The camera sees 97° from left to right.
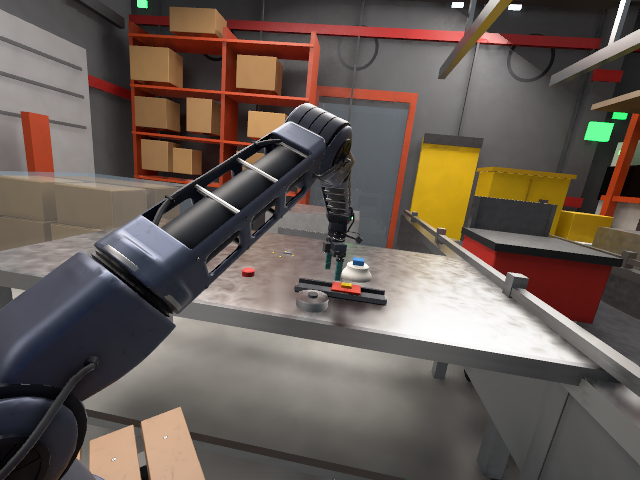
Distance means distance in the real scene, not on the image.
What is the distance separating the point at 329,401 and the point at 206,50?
5.241 meters

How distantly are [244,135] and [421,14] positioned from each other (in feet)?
11.099

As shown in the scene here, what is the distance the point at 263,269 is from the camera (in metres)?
1.276

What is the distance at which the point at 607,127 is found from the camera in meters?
4.173

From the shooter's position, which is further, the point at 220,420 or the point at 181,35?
the point at 181,35

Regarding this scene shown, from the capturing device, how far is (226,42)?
4.163 meters

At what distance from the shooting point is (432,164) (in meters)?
4.719

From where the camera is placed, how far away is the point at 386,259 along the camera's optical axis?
1.655 m

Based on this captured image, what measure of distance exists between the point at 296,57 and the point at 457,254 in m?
4.072

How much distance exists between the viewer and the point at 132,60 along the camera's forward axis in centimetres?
438.8

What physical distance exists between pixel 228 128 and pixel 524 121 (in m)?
4.673

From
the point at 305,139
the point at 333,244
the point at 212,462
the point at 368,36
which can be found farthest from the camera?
the point at 368,36

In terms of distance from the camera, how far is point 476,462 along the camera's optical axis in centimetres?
140.0

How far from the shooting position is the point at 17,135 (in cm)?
326.8

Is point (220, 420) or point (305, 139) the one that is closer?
point (305, 139)

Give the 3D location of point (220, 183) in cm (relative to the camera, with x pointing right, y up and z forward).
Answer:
(-161.2, 91.6, 462.4)

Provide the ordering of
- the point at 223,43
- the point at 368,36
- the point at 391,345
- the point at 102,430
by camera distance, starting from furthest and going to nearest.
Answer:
the point at 368,36 > the point at 223,43 > the point at 102,430 > the point at 391,345

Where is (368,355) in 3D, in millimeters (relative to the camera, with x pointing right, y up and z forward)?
(366, -872, 2154)

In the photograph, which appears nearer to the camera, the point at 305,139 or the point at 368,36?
the point at 305,139

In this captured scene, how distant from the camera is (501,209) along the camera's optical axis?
2298 millimetres

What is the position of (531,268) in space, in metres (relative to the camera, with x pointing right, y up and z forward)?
(1.326, -0.179, 1.789)

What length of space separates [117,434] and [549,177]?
14.790 ft

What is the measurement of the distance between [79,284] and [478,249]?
2236 millimetres
